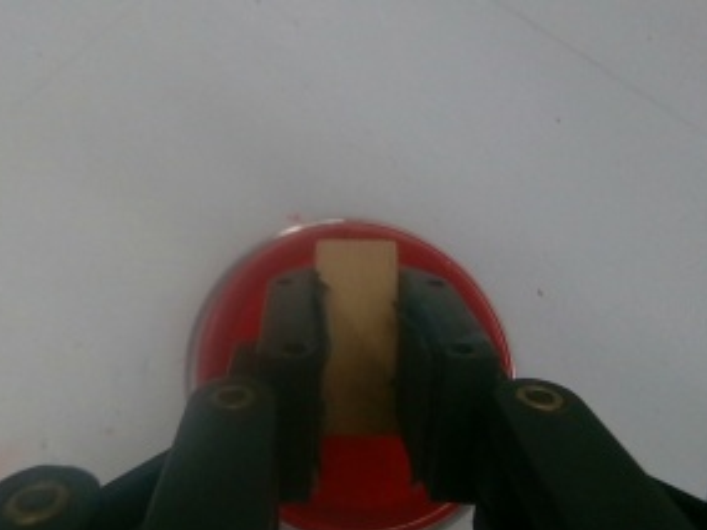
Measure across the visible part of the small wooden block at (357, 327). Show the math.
Real size ≈ 3.6 cm
Opposite edges: (357, 240), (357, 434)
Apparent size = 434 - 240 = 194 px
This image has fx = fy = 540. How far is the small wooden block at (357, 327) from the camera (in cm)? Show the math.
Depth = focal length * real size / apparent size = 540 * 3.6 / 194 = 10.0 cm
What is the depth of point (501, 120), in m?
0.172
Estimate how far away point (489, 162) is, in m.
0.167
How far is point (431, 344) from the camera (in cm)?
8.2
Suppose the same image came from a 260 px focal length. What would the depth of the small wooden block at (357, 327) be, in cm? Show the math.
Depth = focal length * real size / apparent size = 260 * 3.6 / 194 = 4.8 cm
